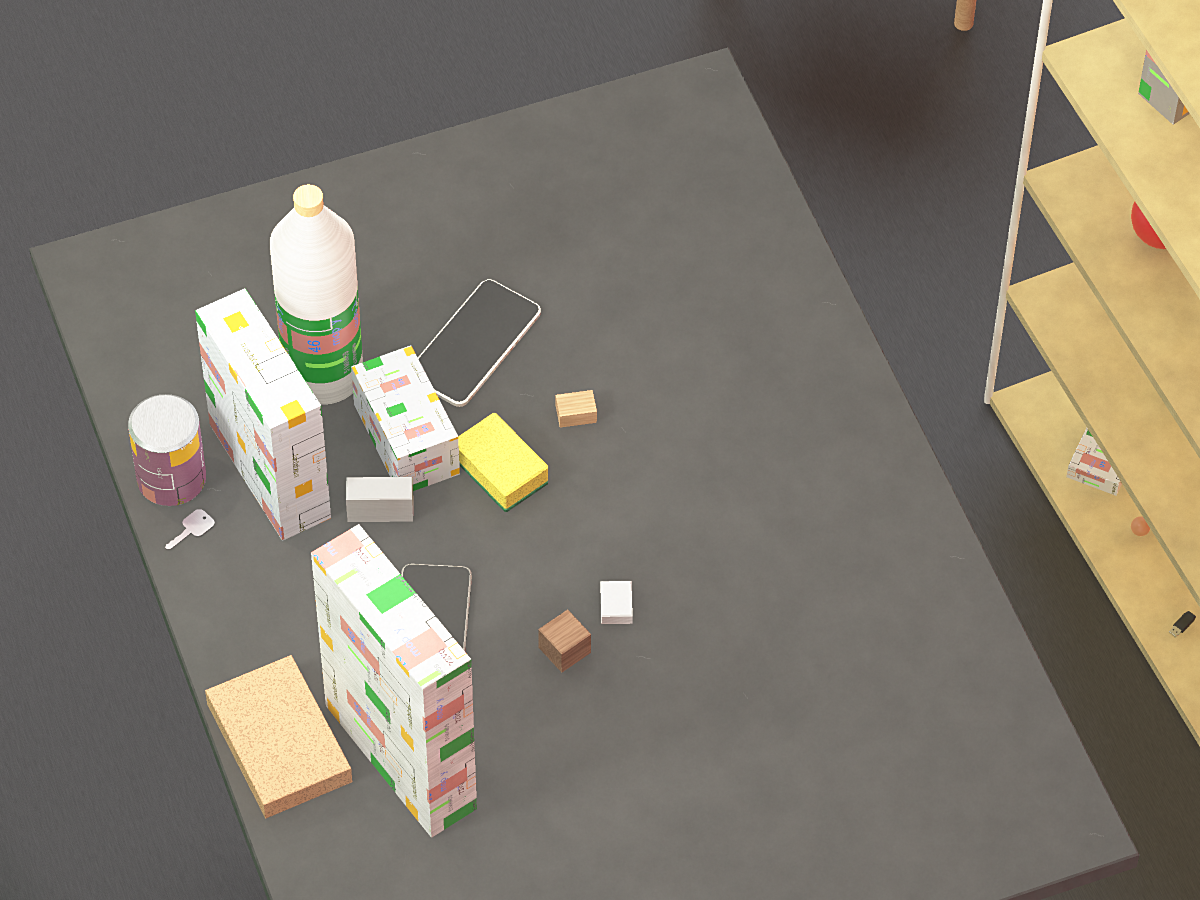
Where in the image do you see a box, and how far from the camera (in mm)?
(405,418), 4286 mm

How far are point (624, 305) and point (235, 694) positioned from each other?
0.654m

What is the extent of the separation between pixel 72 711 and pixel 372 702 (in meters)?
1.320

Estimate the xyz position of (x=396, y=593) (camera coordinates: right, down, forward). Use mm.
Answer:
(-196, 138, 3903)

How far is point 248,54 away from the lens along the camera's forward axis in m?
5.871

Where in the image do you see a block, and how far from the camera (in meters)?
[616,602], 4.225 meters

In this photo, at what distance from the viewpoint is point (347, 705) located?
13.451 ft

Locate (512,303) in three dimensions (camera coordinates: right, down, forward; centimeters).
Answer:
(-9.6, -16.1, 445.2)

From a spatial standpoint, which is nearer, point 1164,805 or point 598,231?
point 598,231

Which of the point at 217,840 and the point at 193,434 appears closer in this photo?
the point at 193,434

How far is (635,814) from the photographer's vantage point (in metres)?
4.103

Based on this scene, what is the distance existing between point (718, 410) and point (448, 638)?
0.619 meters

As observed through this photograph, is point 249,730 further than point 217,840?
No

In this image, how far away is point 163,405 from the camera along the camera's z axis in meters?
4.249

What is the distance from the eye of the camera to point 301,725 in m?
4.125

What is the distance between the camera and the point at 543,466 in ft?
14.108

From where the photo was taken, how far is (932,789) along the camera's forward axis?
13.524 feet

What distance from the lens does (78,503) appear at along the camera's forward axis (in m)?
5.432

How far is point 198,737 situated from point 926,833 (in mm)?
1418
